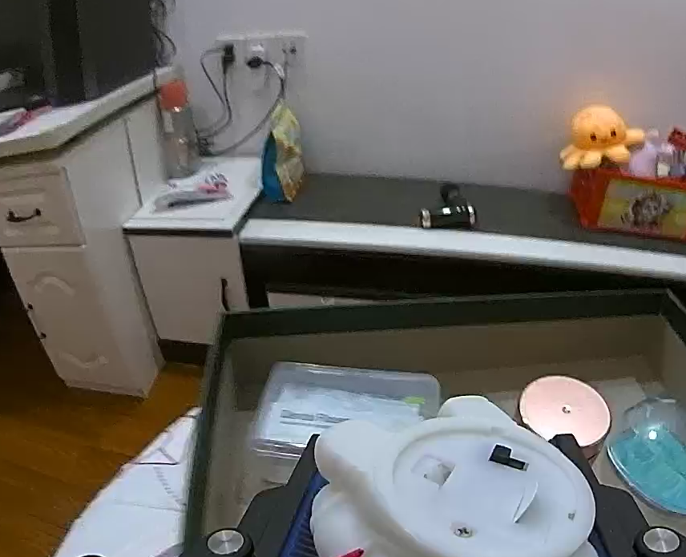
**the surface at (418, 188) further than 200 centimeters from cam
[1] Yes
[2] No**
[2] No

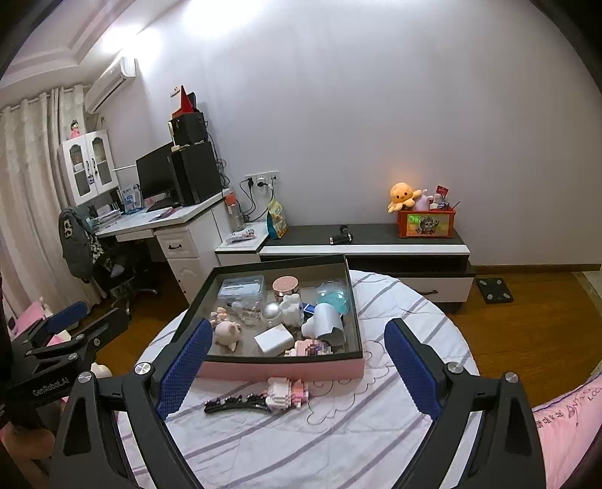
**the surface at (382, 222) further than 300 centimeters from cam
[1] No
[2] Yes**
[1] No

